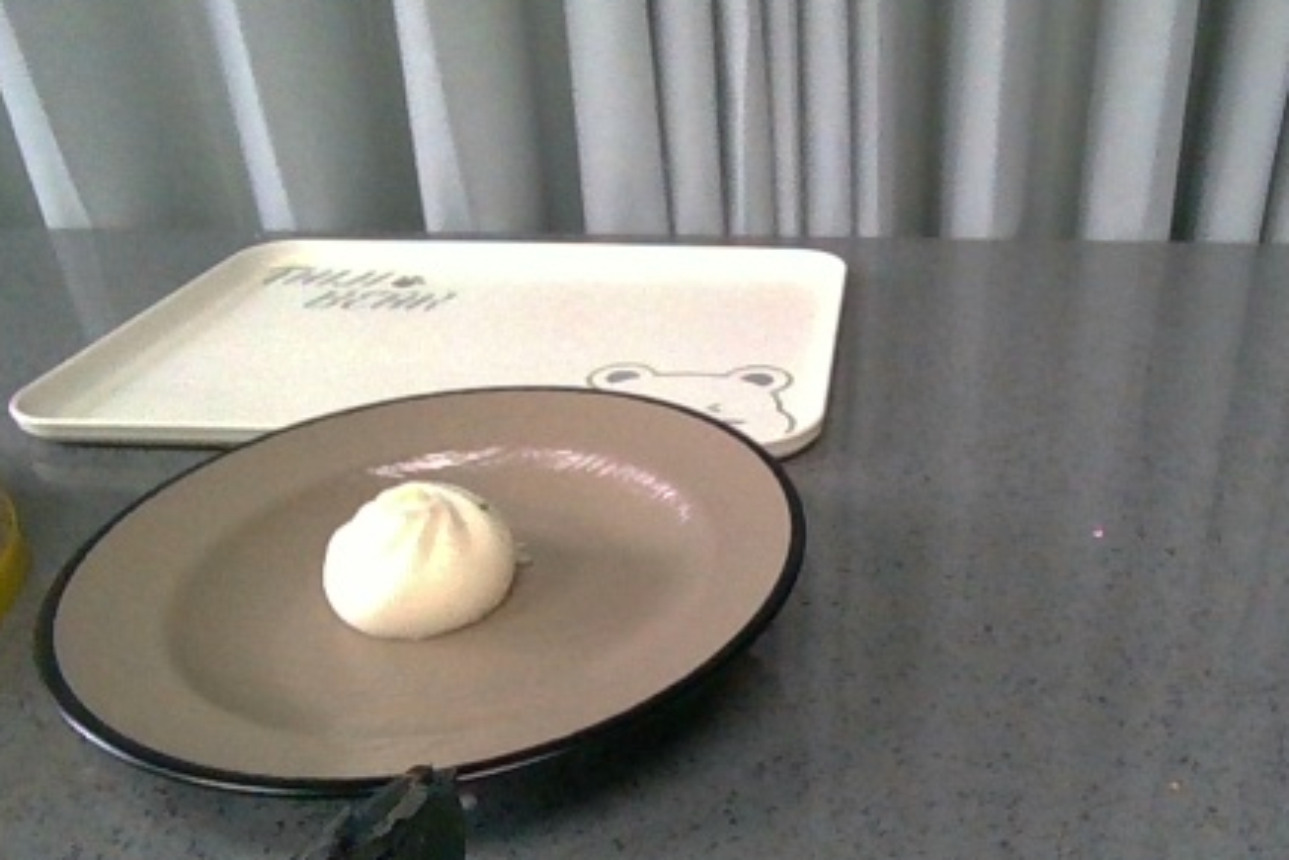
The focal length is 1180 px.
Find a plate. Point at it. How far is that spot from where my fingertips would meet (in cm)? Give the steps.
Where the fingertips would meet: pixel (915, 804), depth ≈ 10.0 cm
Plate: pixel (200, 656), depth ≈ 33.9 cm
Forward = object depth − fingertip depth = 33.9 − 10.0 = 23.9 cm
Right of the fingertips ≈ -18.8 cm
Down from the fingertips ≈ 1.1 cm
Straight-line distance = √(forward² + right² + down²) = √(23.9² + (-18.8)² + 1.1²) = 30.4 cm
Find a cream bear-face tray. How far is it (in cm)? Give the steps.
Location: (303, 330)
Opposite edges: (103, 339), (835, 352)
Size in the image = √((835 − 103)² + (352 − 339)²) = 732 px
Actual size ≈ 37.8 cm
Distance from the camera = focal length × actual size ÷ size in the image = 1180 × 37.8 ÷ 732 = 60.9 cm
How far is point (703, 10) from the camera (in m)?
0.730
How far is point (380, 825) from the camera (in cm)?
8.6
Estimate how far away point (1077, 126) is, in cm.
78.8
